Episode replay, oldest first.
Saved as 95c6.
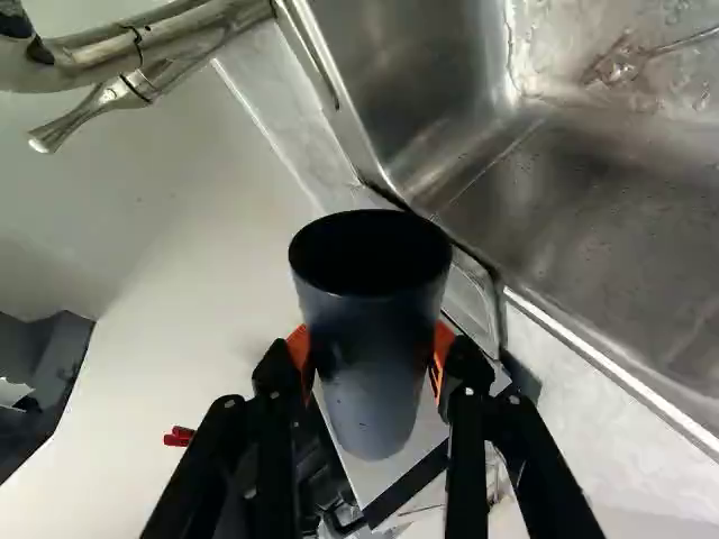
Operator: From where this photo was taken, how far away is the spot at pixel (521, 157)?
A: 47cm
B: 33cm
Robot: B
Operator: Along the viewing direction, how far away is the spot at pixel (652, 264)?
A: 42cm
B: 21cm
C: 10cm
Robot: B
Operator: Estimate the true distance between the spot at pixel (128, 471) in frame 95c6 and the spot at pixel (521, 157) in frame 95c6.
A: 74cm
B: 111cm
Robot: B
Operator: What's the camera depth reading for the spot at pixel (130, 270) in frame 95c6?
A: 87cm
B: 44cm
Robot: B
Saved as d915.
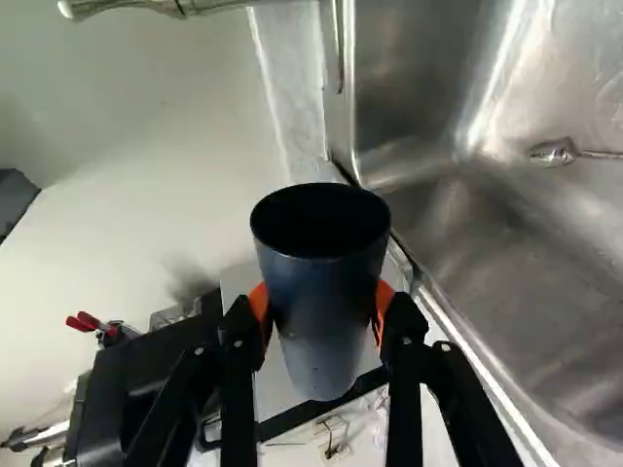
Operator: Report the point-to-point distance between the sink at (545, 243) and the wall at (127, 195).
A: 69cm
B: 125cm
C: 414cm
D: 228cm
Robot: A
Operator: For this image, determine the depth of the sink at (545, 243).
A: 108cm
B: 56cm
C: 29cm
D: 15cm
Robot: C
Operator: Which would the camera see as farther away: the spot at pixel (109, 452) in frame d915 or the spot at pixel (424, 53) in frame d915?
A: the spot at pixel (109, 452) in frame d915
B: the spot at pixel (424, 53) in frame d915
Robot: A
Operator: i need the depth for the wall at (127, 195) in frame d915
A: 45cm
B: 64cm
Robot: A
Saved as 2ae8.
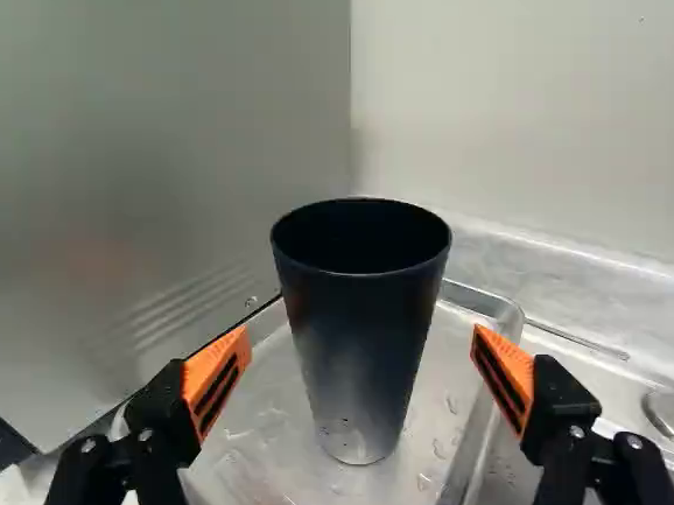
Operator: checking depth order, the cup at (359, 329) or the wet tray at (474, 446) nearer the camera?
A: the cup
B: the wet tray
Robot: A
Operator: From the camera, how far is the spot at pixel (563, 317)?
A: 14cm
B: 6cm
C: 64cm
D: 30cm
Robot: D
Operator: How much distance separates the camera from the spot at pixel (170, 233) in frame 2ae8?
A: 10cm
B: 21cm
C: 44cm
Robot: B
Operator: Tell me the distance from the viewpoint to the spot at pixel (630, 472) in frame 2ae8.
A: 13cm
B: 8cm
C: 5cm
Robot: B
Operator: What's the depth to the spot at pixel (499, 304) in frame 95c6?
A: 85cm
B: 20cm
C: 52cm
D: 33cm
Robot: D
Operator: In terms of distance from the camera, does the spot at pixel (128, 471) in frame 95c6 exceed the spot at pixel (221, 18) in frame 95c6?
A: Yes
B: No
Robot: A
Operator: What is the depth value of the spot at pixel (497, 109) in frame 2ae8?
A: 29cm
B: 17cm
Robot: A
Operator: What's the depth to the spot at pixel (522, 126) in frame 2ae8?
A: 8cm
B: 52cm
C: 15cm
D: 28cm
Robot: D
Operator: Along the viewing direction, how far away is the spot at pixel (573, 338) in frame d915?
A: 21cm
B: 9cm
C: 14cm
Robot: A
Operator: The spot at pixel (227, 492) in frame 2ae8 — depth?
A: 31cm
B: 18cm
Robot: B
